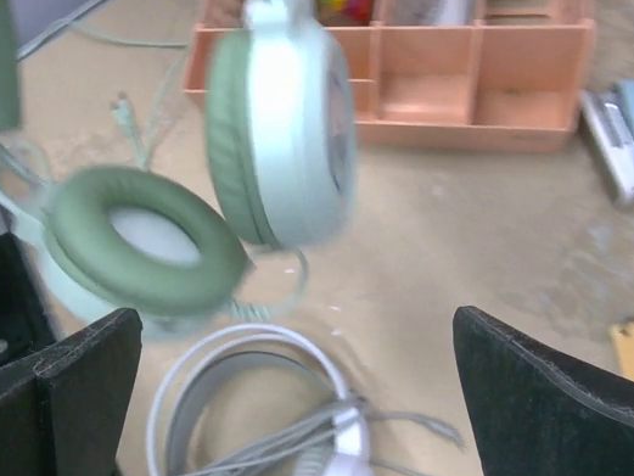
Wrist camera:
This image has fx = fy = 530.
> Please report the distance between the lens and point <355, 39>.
Approximately 0.456 meters.
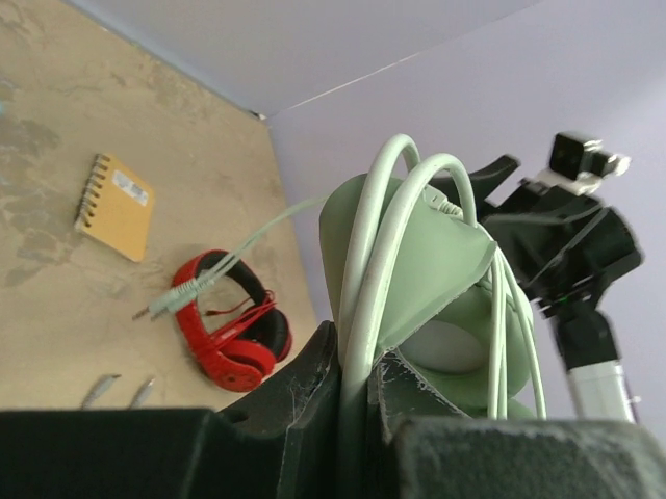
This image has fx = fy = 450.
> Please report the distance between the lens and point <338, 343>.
Approximately 0.106 meters.
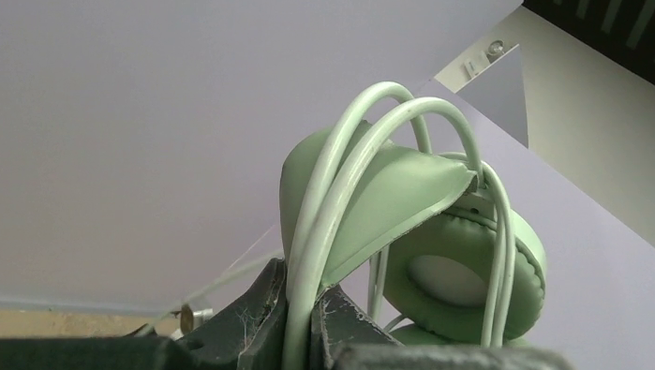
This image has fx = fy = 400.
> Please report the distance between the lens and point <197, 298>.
Approximately 1.101 meters.
